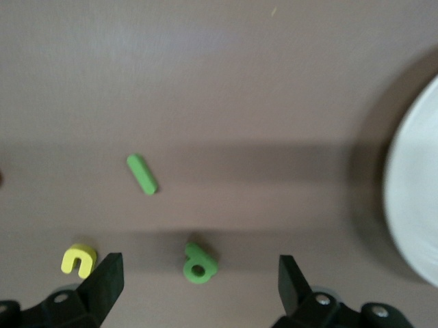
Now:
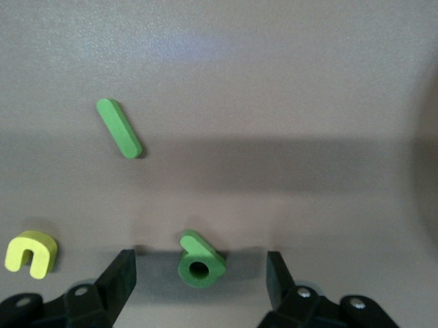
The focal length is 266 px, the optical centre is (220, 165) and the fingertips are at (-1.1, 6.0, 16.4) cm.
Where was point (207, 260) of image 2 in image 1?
[204, 263]
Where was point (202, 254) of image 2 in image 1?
[200, 259]
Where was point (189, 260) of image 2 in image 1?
[191, 264]
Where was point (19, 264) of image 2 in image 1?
[71, 268]
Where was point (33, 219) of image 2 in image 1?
[79, 235]
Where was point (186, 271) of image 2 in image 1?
[189, 271]
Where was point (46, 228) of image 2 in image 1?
[89, 242]
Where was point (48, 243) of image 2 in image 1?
[91, 253]
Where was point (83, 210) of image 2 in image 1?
[115, 229]
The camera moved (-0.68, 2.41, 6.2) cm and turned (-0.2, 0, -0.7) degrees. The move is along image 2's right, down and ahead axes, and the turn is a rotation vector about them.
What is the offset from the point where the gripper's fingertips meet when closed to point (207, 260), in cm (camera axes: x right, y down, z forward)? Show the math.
Same point in image 1: (204, 263)
Lens distortion: small
Without the rotation = (204, 263) rotated by (0.2, 0, 0.7) degrees = (203, 262)
Shift in x = 203 - 207 = -4 px, too small to triangulate
Depth by eye ≈ 15.0 cm
Right of the camera = (x - centre x) · depth / focal length = (207 - 220) · 15.0 / 266 = -0.7 cm
Down from the camera = (y - centre y) · depth / focal length = (260 - 165) · 15.0 / 266 = 5.4 cm
From the fingertips = (right, down, depth) - fingertips = (-0.7, 5.4, 15.0) - (-1.1, 6.0, 16.4) = (0.4, -0.6, -1.4) cm
Between the fingers? yes
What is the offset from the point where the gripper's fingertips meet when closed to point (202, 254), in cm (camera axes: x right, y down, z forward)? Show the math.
Same point in image 1: (200, 259)
Lens distortion: small
Without the rotation = (200, 259) rotated by (0.2, 0, 0.7) degrees = (199, 258)
Shift in y = 258 - 254 = 4 px, too small to triangulate
Depth by eye ≈ 15.0 cm
Right of the camera = (x - centre x) · depth / focal length = (202 - 220) · 15.0 / 266 = -1.0 cm
Down from the camera = (y - centre y) · depth / focal length = (254 - 165) · 15.0 / 266 = 5.0 cm
From the fingertips = (right, down, depth) - fingertips = (-1.0, 5.0, 15.0) - (-1.1, 6.0, 16.4) = (0.1, -1.0, -1.4) cm
Between the fingers? maybe
